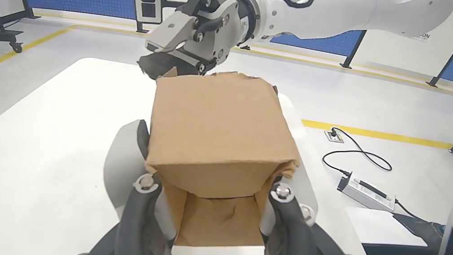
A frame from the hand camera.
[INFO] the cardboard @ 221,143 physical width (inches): 2.7
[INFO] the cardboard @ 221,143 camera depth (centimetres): 10.3
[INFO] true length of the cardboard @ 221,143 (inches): 4.1
